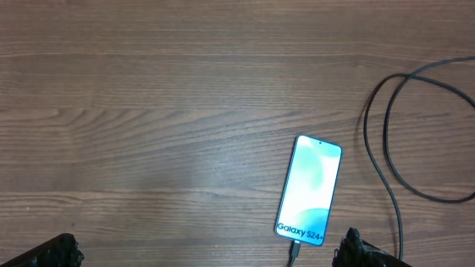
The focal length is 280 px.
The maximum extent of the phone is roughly 156mm.
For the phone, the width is 73mm.
